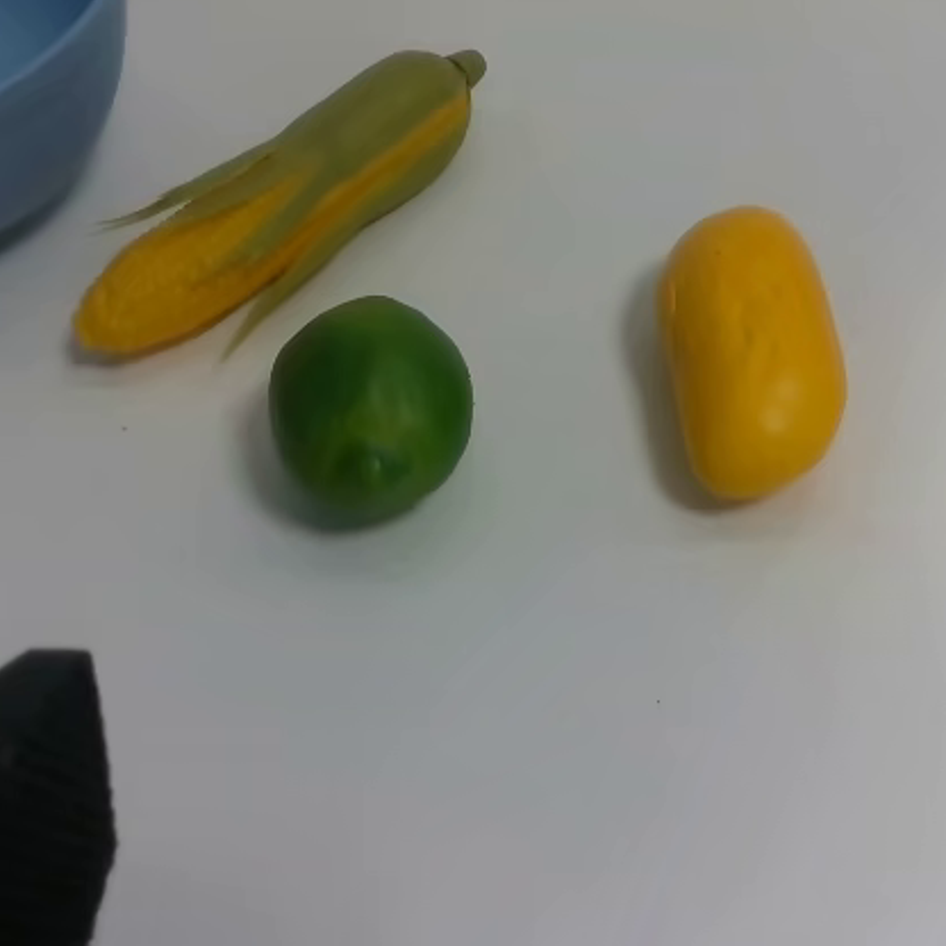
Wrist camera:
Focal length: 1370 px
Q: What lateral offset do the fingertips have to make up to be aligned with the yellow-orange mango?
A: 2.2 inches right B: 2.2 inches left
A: A
